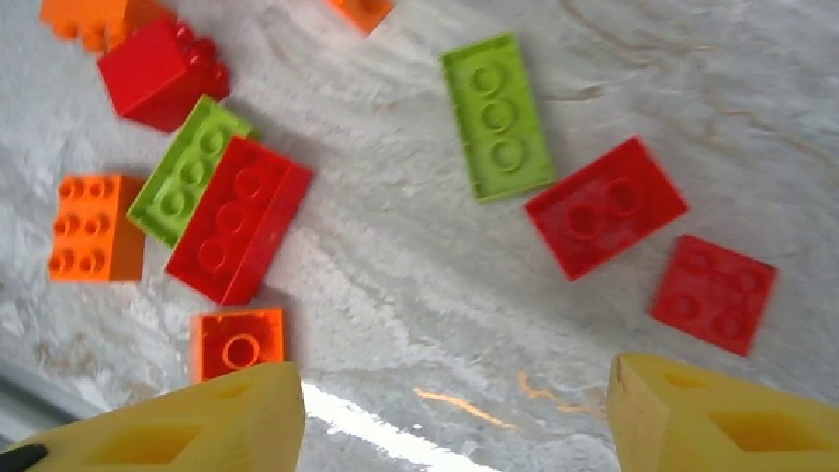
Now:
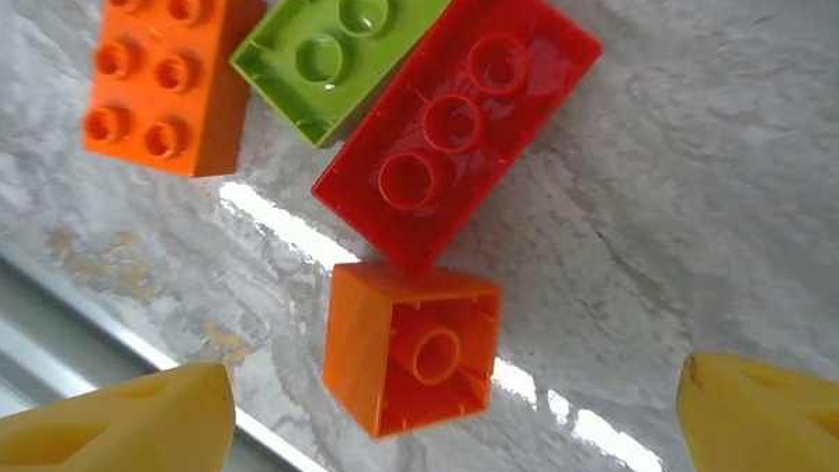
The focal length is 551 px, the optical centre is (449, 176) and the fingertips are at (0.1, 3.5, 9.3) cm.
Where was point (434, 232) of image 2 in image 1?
[230, 278]
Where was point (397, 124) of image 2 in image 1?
[205, 226]
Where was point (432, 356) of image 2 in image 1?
[238, 352]
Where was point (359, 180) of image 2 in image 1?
[190, 259]
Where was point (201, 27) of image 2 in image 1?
[107, 199]
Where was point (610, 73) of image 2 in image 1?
[329, 176]
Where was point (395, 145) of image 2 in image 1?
[208, 238]
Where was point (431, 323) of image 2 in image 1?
[235, 331]
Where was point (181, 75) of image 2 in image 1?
[98, 226]
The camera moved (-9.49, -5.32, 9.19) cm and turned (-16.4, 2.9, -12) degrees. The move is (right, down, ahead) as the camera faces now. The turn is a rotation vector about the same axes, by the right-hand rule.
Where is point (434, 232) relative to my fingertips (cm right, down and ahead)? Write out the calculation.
In image 1: (230, 278)
Lens distortion: small
Without the rotation = (230, 278) rotated by (16.4, -2.9, 12) degrees = (197, 69)
Parallax in x = 197 - 434 = -237 px
Pixels from centre = 197 - 449 = -252 px
Depth = (focal length * move right - pixels from centre * move ahead) / parallax = (551 * (-9.49) - (-252) * 9.19) / (-237) = (-5228.99 - (-2315.88)) / (-237) = -2913.11 / (-237) = 12.3 cm
Right of the camera = (x - centre x) * depth / focal length = (434 - 449) * 12.3 / 551 = -0.3 cm
Down from the camera = (y - centre y) * depth / focal length = (232 - 176) * 12.3 / 551 = 1.3 cm
Offset = (right, down, depth) - fingertips = (-0.3, 1.3, 12.3) - (0.1, 3.5, 9.3) = (-0.4, -2.2, 3.0) cm
If I closed now, would that point be between the fingertips? no
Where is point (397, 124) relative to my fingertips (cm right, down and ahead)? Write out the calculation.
In image 1: (205, 226)
Lens distortion: small
Without the rotation = (205, 226) rotated by (16.4, -2.9, 12) degrees = (175, 9)
Parallax in x = 175 - 397 = -222 px
Pixels from centre = 175 - 449 = -274 px
Depth = (focal length * move right - pixels from centre * move ahead) / parallax = (551 * (-9.49) - (-274) * 9.19) / (-222) = (-5228.99 - (-2518.06)) / (-222) = -2710.93 / (-222) = 12.2 cm
Right of the camera = (x - centre x) * depth / focal length = (397 - 449) * 12.2 / 551 = -1.2 cm
Down from the camera = (y - centre y) * depth / focal length = (124 - 176) * 12.2 / 551 = -1.2 cm
Offset = (right, down, depth) - fingertips = (-1.2, -1.2, 12.2) - (0.1, 3.5, 9.3) = (-1.3, -4.7, 2.9) cm
If I closed now, would that point be between the fingertips? no
